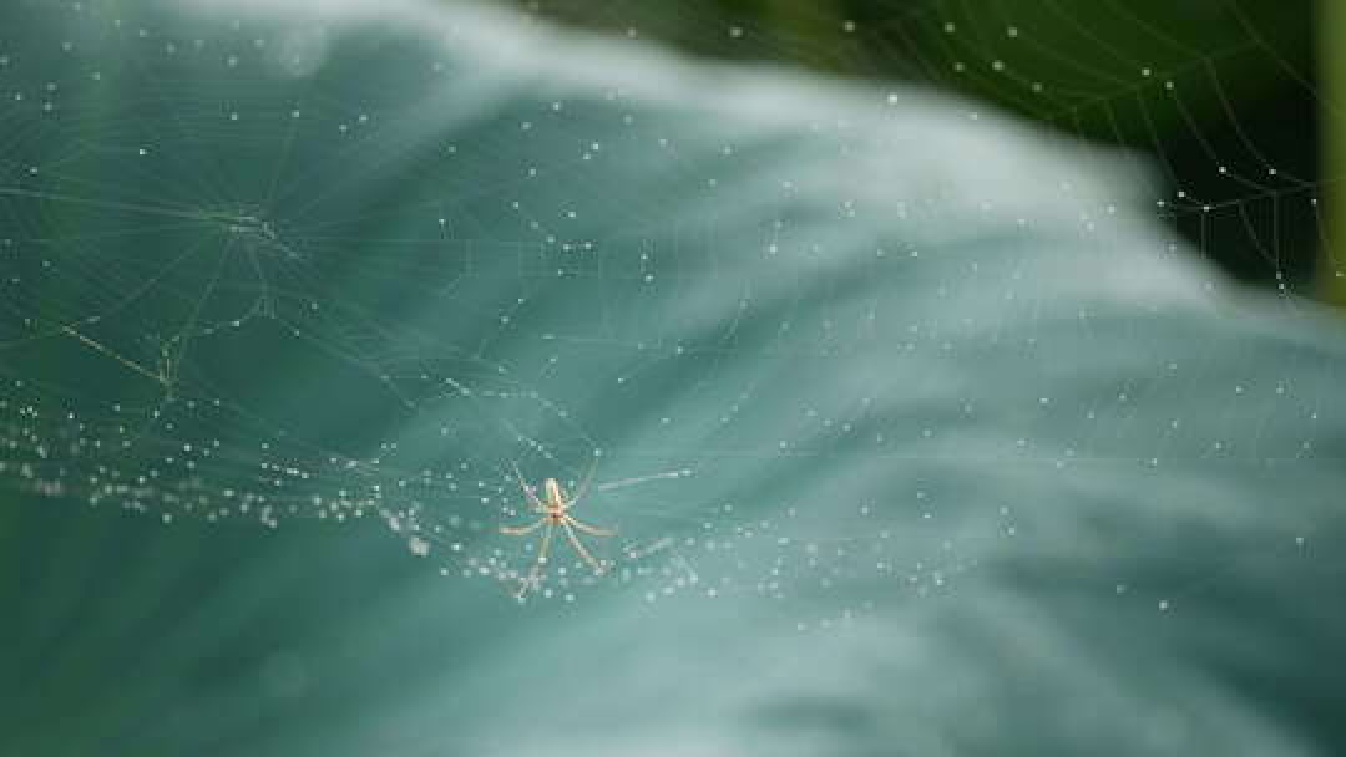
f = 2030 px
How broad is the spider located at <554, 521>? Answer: 1.6 cm.
